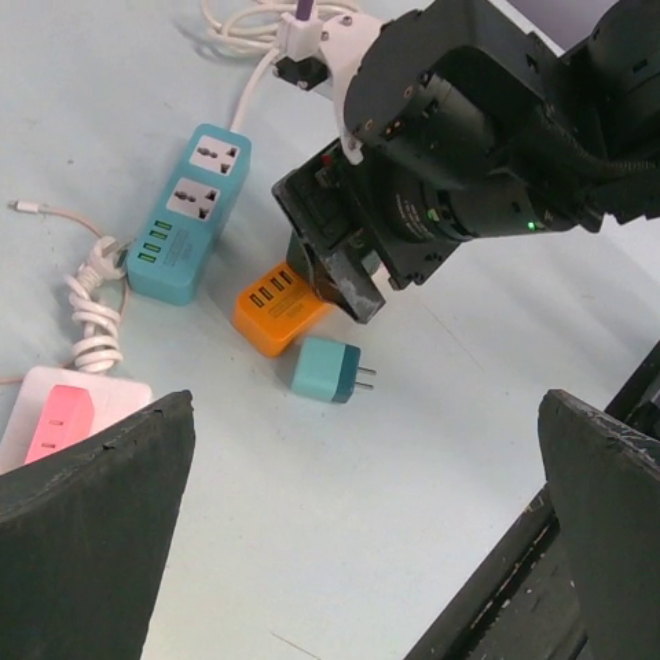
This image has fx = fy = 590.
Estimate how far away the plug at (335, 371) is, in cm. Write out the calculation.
Real span ≈ 4.5 cm
Edge pixels: (327, 401), (344, 343)
Span in the image = √((344 − 327)² + (401 − 343)²) = 60 px
Distance from the camera = focal length × real span / span in the image = 590 × 4.5 / 60 = 44.2 cm
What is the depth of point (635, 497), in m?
0.095
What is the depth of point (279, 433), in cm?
43.3
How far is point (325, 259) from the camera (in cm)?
34.8
